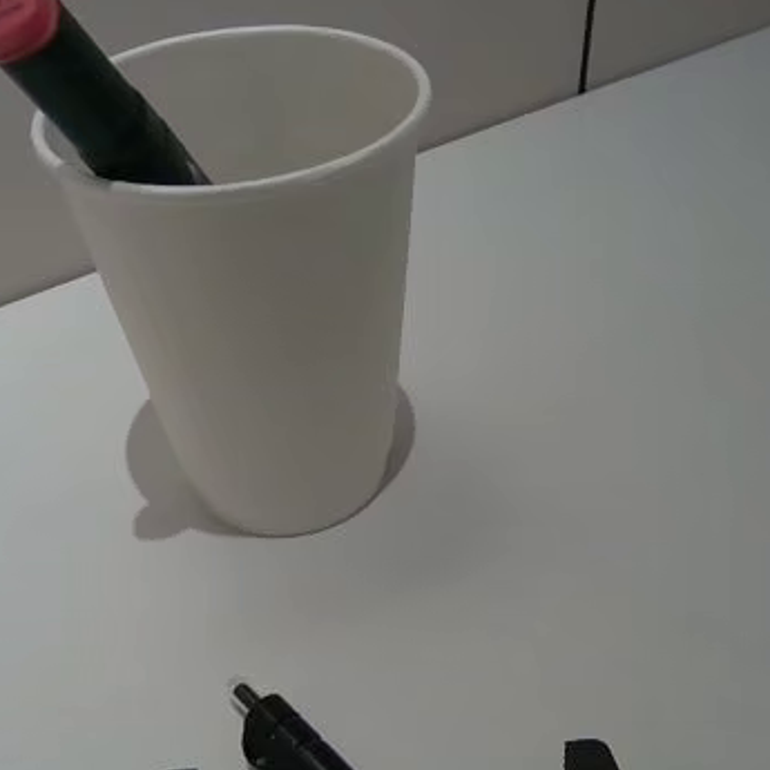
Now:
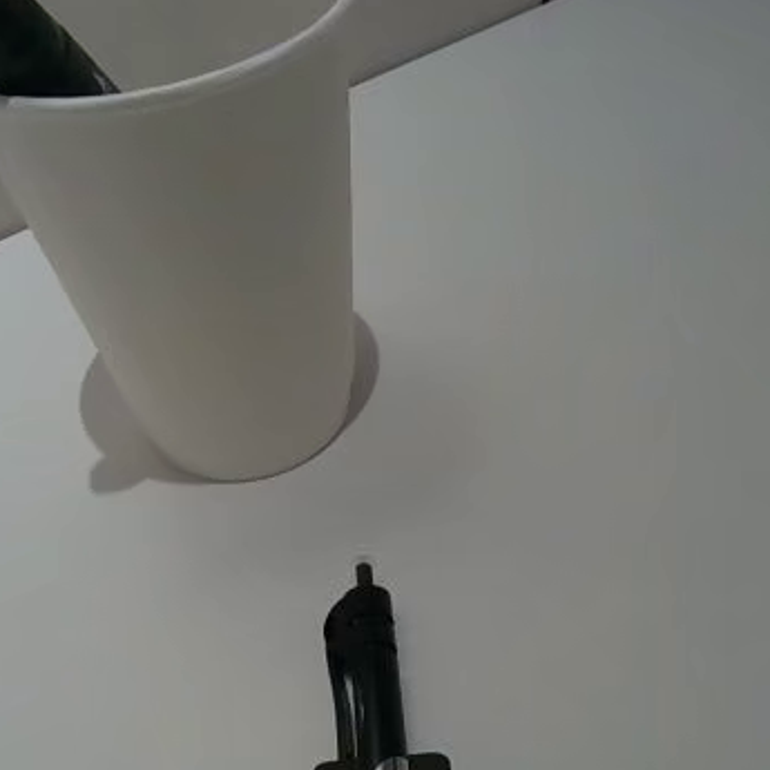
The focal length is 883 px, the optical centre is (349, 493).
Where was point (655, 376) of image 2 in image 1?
[678, 461]
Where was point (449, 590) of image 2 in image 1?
[475, 656]
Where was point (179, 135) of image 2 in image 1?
[263, 225]
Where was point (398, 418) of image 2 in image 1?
[431, 486]
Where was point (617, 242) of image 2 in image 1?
[645, 328]
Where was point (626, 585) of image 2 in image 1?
[644, 662]
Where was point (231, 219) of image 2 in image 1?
[300, 301]
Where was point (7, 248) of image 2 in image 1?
[62, 296]
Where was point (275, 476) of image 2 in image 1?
[312, 534]
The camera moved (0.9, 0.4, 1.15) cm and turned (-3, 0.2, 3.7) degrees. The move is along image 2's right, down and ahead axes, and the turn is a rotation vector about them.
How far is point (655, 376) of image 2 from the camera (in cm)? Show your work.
Match in image 1: (678, 461)
Lens distortion: small
Corrected for the turn = (678, 461) rotated by (3, -0.2, -3.7) degrees = (672, 394)
Shift in y = 394 - 376 = 18 px
Pixels from centre = 394 - 493 = -99 px
Depth = (focal length × move down - pixels from centre × move ahead) / shift = (883 × 0.4 - (-99) × 1.15) / 18 = (353.2 - (-113.85)) / 18 = 467.05 / 18 = 25.9 cm
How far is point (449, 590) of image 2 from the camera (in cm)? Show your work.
Match in image 1: (475, 656)
Lens distortion: small
Corrected for the turn = (475, 656) rotated by (3, -0.2, -3.7) degrees = (480, 600)
Shift in x = 480 - 449 = 31 px
Pixels from centre = 480 - 349 = 131 px
Depth = (focal length × move right - pixels from centre × move ahead) / shift = (883 × 0.9 - 131 × 1.15) / 31 = (794.7 - 150.65) / 31 = 644.05 / 31 = 20.8 cm
